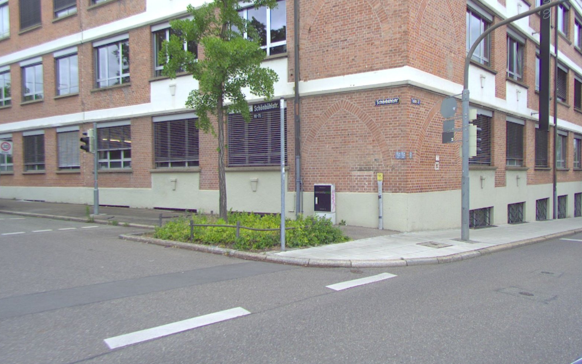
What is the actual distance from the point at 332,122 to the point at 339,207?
2.59m

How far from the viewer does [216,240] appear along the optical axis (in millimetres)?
7997

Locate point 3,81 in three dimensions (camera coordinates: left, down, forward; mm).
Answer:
(16640, -5585, 21089)

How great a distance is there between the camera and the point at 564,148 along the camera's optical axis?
870 inches

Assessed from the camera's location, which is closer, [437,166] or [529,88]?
[437,166]

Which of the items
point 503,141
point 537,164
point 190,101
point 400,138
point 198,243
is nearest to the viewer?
point 198,243

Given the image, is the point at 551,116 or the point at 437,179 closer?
the point at 437,179

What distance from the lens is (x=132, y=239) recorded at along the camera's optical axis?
859 cm

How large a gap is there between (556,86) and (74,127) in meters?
25.2

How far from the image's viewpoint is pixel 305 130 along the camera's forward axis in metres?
12.0

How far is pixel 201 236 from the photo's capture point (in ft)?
26.7

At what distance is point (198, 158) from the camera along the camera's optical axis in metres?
14.4

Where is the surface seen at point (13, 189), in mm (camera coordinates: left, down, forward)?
(15640, 402, 20571)

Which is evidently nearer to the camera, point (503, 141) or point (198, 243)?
point (198, 243)

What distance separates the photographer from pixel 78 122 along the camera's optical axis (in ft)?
57.7

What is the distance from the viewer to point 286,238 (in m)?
7.86

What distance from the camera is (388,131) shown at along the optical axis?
10.8m

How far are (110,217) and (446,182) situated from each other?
11549 mm

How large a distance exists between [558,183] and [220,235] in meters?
20.4

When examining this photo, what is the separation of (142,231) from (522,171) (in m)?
16.2

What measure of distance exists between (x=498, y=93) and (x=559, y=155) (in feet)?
28.5

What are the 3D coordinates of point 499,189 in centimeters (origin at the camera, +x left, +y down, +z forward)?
(-842, 29, 1498)

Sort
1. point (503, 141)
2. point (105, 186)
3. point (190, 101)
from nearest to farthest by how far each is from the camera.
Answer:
1. point (190, 101)
2. point (503, 141)
3. point (105, 186)
